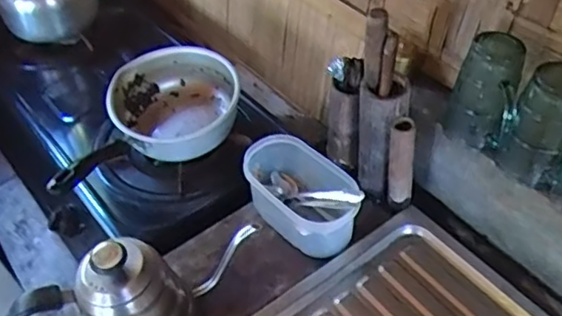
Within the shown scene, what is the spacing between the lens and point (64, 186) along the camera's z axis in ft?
2.45

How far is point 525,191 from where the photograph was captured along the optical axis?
0.69 metres

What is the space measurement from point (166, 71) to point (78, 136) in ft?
1.05

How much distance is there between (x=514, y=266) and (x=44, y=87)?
871 millimetres

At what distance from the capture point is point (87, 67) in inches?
47.29

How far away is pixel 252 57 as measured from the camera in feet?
3.75

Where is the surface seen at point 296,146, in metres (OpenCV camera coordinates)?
(0.020, -0.015, 0.791)

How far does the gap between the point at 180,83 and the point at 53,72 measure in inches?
12.35

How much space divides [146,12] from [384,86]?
77.6cm

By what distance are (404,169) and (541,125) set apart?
0.585 feet

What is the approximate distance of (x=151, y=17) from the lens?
1344mm

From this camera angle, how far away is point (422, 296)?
28.59 inches

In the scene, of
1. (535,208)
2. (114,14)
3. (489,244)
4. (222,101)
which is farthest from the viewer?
(114,14)

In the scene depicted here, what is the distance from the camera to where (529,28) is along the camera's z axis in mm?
682

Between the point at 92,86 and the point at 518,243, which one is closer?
the point at 518,243

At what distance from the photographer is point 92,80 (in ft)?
4.02

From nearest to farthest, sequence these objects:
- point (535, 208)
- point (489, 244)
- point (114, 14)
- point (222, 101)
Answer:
point (535, 208) < point (489, 244) < point (222, 101) < point (114, 14)

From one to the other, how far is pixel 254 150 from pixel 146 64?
0.26m

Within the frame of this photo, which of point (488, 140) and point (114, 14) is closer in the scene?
point (488, 140)

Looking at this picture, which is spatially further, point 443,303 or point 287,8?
point 287,8

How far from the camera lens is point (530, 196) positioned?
68.6 cm

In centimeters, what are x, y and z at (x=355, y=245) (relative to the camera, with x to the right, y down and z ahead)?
(9.7, 11.4, 77.1)

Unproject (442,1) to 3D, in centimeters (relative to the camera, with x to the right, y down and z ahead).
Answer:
(20.7, -20.1, 75.9)
